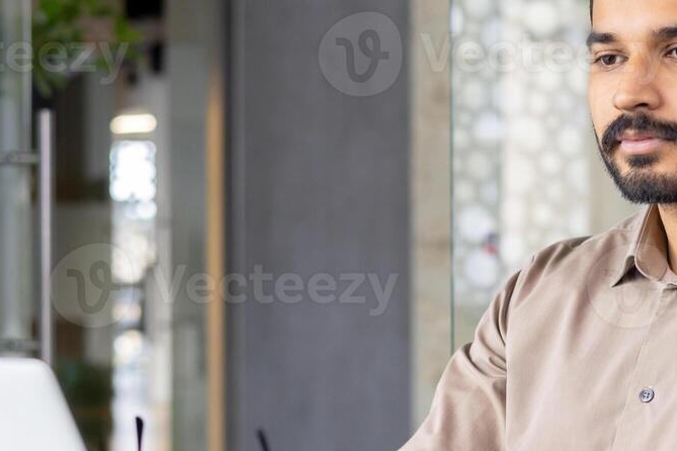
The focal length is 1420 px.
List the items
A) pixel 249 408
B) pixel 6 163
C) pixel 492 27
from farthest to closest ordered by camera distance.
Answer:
pixel 249 408, pixel 6 163, pixel 492 27

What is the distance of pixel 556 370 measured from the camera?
60.0 inches

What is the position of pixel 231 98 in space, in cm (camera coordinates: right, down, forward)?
(-43, -51, 587)

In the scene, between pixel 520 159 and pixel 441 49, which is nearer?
pixel 520 159

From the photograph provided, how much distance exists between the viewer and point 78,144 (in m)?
7.39

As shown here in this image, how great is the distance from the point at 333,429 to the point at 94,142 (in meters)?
2.36

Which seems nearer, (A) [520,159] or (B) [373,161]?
(A) [520,159]

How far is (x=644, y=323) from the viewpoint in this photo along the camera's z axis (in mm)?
1487

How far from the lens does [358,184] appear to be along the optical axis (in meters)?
5.83

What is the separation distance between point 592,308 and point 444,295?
14.1 feet

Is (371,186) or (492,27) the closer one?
(492,27)

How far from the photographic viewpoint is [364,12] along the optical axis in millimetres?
5906

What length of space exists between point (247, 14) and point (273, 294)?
1122mm

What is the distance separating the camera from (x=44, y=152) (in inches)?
121

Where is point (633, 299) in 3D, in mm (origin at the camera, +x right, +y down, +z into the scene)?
(321, 80, 1529)

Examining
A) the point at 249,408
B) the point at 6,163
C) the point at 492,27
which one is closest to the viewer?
the point at 492,27

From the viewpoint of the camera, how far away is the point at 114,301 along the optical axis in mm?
6902

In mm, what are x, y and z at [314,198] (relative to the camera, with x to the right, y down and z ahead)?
(-97, -107, 5791)

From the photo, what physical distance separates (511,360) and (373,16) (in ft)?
14.6

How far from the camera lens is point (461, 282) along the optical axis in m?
2.67

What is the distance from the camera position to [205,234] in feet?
20.7

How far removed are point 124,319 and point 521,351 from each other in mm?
5451

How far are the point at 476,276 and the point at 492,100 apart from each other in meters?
0.35
